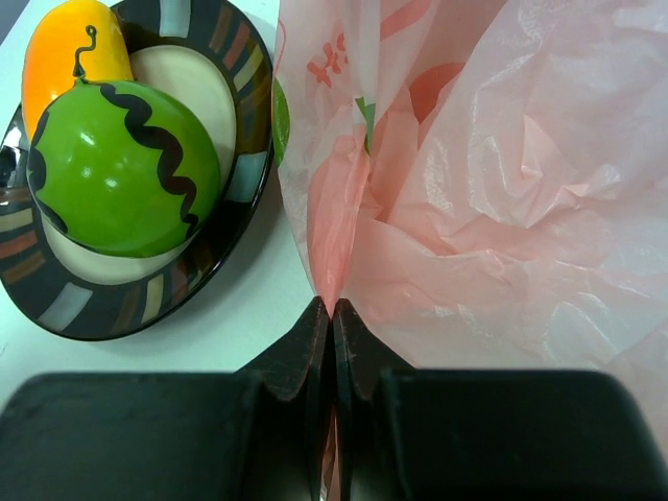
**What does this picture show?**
A black gripper reaches toward a wrinkled pinkish plastic bag beside a plate of two shiny, fruit-like objects.

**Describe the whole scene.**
A plate with a striped dark rim sits at the upper left of a pale surface, holding a shiny green fruit-like object with wavy dark stripes and an orange-yellow one. A crumpled, thin pinkish plastic bag covers the right side. The black jaws of a gripper come in from the bottom, closed on or near part of the bag.

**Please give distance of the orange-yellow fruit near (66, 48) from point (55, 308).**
5.8 inches

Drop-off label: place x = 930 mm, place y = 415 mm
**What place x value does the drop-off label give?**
The label gives a place x of 930 mm.

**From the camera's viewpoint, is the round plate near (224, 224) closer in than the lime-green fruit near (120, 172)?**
no

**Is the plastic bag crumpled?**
Yes, it is.

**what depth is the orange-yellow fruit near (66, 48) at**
8.9 inches

